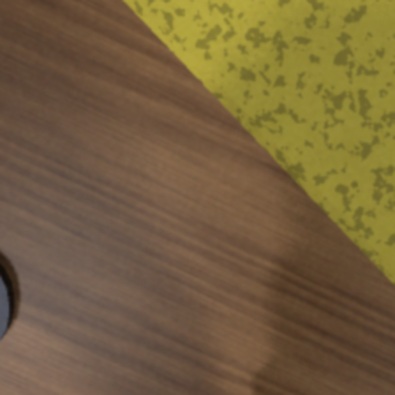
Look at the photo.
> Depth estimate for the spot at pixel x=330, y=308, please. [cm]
About 15.3 centimeters.
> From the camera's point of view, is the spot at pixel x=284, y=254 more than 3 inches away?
Yes.
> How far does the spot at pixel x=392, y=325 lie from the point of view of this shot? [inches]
About 6.0 inches.
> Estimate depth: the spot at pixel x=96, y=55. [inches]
About 5.8 inches.
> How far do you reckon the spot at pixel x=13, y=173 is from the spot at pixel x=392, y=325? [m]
About 0.076 meters.
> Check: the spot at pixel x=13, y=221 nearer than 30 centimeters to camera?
Yes.
